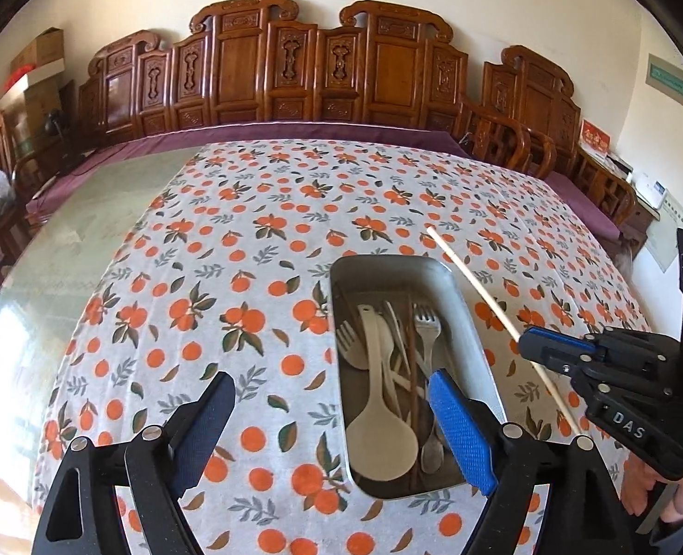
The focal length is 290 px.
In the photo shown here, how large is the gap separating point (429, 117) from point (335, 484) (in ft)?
4.575

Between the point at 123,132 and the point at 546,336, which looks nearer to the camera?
the point at 546,336

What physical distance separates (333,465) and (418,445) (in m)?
0.068

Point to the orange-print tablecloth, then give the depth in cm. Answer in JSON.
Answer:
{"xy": [240, 243], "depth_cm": 35.2}

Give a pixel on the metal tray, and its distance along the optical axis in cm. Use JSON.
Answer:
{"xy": [457, 316], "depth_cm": 25.1}

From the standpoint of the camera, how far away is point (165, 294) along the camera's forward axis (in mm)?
284

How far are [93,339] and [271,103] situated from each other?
4.016 feet

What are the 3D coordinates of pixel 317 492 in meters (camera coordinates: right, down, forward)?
(-0.017, 0.160, 0.168)

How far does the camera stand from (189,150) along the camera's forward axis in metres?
0.592

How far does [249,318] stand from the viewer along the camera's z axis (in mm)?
274

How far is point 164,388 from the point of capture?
8.25 inches

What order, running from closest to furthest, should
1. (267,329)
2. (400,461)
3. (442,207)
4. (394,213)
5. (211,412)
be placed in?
(211,412), (400,461), (267,329), (394,213), (442,207)

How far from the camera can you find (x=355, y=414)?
21.5cm

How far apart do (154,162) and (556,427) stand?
2.939 ft

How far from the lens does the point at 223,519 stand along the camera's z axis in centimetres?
14.1

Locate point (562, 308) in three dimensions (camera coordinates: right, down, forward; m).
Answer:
(0.327, 0.039, 0.324)

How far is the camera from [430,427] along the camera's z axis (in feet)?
0.662

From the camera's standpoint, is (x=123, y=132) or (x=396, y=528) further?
(x=123, y=132)

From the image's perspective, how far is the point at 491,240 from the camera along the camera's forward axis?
411mm
